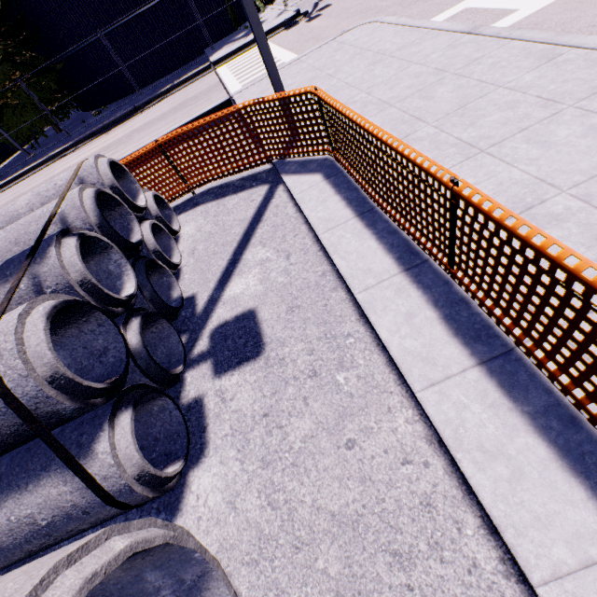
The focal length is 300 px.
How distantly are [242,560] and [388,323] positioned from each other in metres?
2.41

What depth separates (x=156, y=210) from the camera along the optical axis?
543 centimetres

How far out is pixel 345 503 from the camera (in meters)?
2.40

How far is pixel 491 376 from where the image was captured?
244cm

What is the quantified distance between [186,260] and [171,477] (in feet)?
11.9

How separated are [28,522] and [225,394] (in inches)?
72.6

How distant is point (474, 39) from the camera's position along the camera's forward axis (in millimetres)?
6176

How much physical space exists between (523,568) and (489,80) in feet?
21.4

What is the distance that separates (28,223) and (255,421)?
363cm

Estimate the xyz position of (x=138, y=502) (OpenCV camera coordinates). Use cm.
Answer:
(-137, 175, 256)

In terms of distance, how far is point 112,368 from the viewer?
2881 mm

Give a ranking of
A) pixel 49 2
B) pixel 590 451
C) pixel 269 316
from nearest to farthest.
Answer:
1. pixel 590 451
2. pixel 269 316
3. pixel 49 2

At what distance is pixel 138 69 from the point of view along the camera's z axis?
61.1 ft

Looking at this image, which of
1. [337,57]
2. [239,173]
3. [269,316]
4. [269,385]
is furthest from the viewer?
[337,57]

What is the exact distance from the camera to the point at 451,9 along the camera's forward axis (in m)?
8.38

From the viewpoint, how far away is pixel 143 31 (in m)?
17.4

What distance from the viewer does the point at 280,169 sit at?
5.84 m

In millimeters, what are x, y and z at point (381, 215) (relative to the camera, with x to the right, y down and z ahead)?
(1130, -1130, 4039)

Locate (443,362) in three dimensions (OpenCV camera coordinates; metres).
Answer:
(1.28, 0.56, 2.63)

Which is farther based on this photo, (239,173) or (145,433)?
(239,173)

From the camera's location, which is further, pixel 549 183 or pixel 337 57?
pixel 337 57

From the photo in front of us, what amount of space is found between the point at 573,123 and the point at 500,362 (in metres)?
3.53

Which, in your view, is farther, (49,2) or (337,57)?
(49,2)
